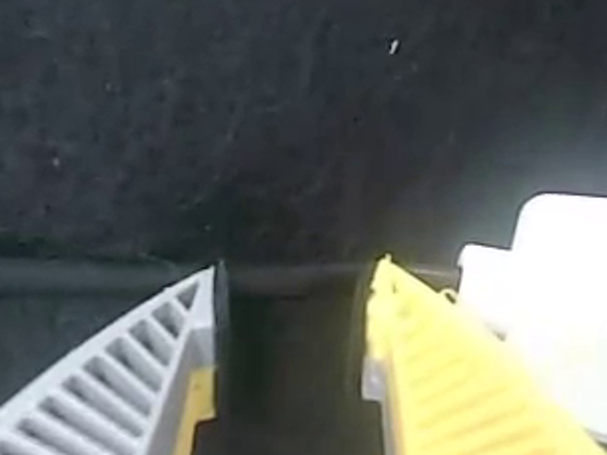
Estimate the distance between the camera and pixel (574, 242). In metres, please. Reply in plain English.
The depth at pixel (574, 242) is 0.120 m.

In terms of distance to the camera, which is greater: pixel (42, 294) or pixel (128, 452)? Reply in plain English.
Comparing pixel (42, 294) with pixel (128, 452), the object at greater depth is pixel (42, 294).

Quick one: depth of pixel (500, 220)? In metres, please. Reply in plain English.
The distance between the lens and pixel (500, 220) is 0.124 m.

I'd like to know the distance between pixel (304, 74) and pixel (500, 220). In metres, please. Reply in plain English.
Going straight from pixel (304, 74) to pixel (500, 220) covers 0.034 m.

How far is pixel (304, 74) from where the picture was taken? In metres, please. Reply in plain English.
Pixel (304, 74) appears at a camera distance of 0.114 m.

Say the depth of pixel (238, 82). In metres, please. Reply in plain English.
The camera is separated from pixel (238, 82) by 0.113 m.

